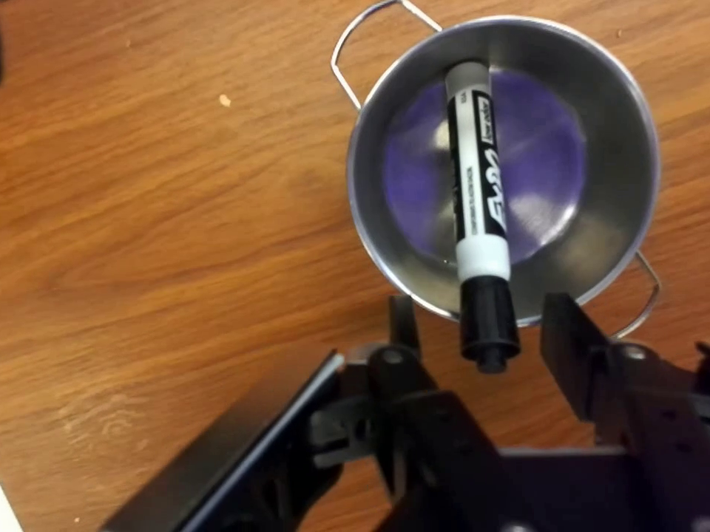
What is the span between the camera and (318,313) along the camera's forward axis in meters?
0.260

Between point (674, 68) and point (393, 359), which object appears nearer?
point (393, 359)

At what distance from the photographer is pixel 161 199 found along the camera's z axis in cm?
26.0

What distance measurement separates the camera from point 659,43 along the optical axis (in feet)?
0.705

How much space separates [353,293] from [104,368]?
0.437ft

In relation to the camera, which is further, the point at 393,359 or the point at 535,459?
the point at 393,359

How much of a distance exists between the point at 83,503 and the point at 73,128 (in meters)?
0.195

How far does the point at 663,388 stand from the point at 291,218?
17.9 cm

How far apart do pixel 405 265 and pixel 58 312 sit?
18.5 centimetres

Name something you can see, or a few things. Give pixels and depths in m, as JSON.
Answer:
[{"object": "silver pot", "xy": [620, 133], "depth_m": 0.171}]

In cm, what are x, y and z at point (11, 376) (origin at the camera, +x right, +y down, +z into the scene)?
(-17.5, 5.7, 29.1)

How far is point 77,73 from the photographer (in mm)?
255

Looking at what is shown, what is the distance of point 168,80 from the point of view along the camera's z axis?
249 millimetres

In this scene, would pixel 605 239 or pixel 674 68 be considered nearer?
pixel 605 239

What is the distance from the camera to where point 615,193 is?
0.180m

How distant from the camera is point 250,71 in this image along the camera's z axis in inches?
9.54

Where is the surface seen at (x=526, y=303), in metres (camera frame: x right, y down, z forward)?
(0.061, 0.013, 0.189)

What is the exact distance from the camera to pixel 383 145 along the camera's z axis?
21.7 cm
